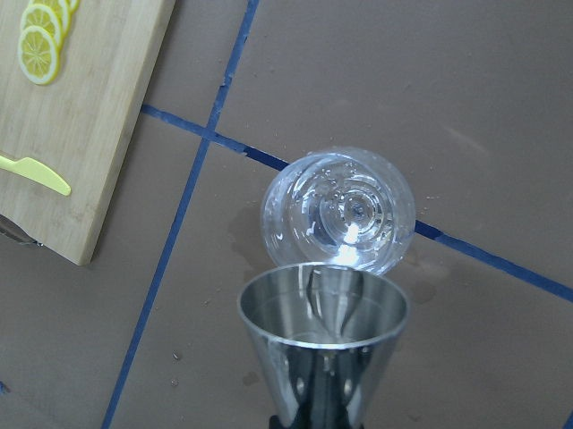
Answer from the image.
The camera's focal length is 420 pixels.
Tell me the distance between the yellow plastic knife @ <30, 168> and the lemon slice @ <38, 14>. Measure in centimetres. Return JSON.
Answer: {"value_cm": 16.5}
